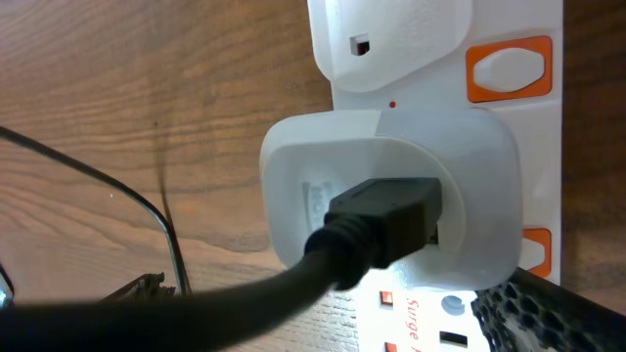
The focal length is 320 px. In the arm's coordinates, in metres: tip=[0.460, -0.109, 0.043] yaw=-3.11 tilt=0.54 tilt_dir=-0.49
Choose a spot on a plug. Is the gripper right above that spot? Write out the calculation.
Plug: at (381, 218)
Spot straight below the gripper: (366, 234)
Offset right in the image ≈ 0.030 m
Offset up in the image ≈ 0.038 m
Image right, in the arm's axes = (cos(yaw), sin(yaw)) = (cos(-3.11), sin(-3.11)) = (-1.000, -0.032)
Image up, in the arm's axes = (-sin(yaw), cos(yaw)) = (0.032, -1.000)
Move = offset right × image right + offset up × image up = 0.030 × (-1.000, -0.032) + 0.038 × (0.032, -1.000) = (-0.029, -0.039) m
New position = tip + move = (0.460, -0.109) + (-0.029, -0.039) = (0.431, -0.148) m
Length of the move = √((-0.029)² + (-0.039)²) = 0.049 m
Lined up (within 0.02 m)? 0.049 ≥ 0.02, so no
